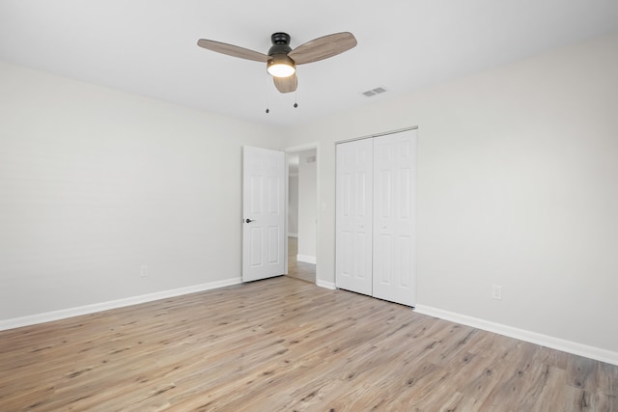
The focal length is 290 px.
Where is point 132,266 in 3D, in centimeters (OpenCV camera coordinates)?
(-223, 77, 371)

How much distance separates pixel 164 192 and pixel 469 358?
3913mm

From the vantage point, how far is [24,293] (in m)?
3.01

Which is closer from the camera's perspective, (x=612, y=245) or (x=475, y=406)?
(x=475, y=406)

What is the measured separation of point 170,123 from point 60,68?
1.24 meters

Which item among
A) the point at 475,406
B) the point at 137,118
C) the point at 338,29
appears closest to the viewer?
the point at 475,406

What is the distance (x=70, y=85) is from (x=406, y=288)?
4.56 m

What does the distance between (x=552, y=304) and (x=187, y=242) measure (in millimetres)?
4228

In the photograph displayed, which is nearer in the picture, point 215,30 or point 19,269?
point 215,30

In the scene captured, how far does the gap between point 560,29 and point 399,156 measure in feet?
5.98

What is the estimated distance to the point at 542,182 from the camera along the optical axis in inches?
106

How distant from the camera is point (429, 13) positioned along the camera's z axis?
6.97 feet

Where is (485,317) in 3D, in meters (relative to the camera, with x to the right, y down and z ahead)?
(1.80, 1.14, 2.99)

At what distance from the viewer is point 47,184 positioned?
10.4 ft

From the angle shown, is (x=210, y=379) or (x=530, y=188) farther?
(x=530, y=188)

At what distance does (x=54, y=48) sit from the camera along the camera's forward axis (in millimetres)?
2654

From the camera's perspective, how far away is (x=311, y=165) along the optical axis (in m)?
7.08

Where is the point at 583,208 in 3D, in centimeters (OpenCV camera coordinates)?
(233, 2, 249)

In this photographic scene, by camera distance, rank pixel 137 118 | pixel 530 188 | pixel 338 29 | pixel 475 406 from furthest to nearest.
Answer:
pixel 137 118
pixel 530 188
pixel 338 29
pixel 475 406

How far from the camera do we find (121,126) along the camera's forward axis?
3627mm

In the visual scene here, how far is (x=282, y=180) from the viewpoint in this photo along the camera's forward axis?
5.21 meters

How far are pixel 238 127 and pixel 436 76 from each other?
9.78 ft

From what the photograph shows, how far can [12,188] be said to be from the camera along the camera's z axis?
297 cm
